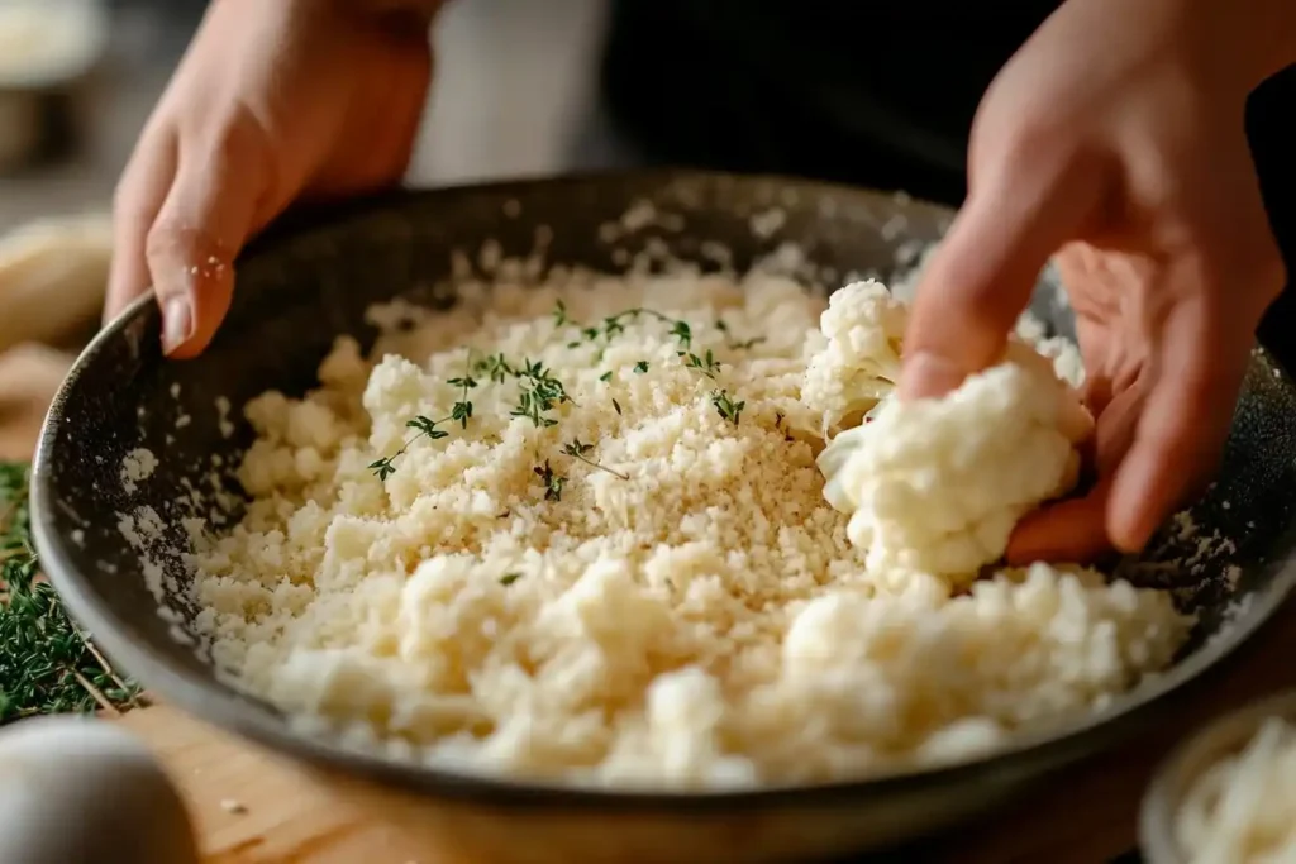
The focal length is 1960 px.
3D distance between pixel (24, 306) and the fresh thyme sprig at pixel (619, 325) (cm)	20.1
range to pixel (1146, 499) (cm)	45.6
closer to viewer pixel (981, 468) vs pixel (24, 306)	pixel (981, 468)
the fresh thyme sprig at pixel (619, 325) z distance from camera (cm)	57.4
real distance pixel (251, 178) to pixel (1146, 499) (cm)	27.4
